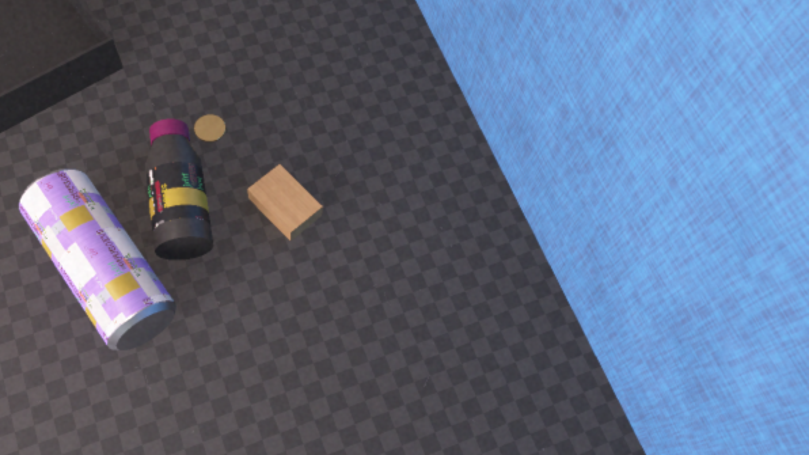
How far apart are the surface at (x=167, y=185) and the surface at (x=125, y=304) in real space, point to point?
9.8 centimetres
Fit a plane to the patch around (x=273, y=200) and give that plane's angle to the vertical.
90°
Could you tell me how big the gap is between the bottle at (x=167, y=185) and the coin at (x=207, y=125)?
1.3 centimetres
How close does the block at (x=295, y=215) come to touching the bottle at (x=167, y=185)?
3.2 centimetres
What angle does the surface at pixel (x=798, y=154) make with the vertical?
0°
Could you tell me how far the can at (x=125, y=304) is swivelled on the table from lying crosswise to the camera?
52°
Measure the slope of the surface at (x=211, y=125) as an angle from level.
0°
